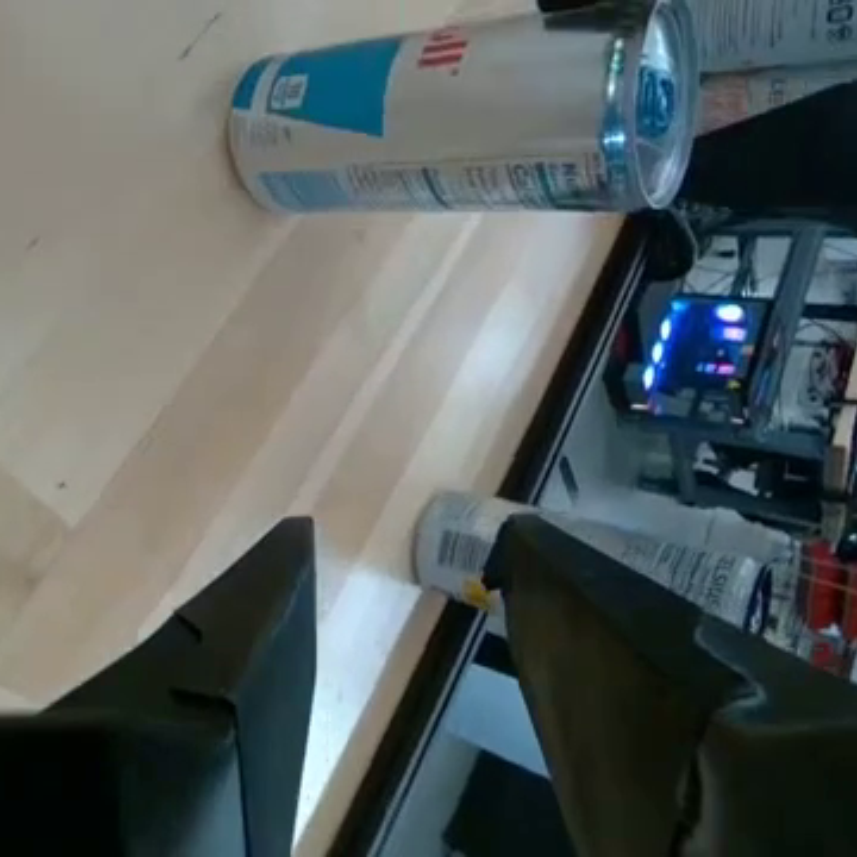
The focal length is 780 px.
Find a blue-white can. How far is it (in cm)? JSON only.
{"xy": [448, 120], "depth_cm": 20.8}
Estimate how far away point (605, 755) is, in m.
0.074
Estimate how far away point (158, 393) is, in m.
0.254
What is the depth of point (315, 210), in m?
0.262
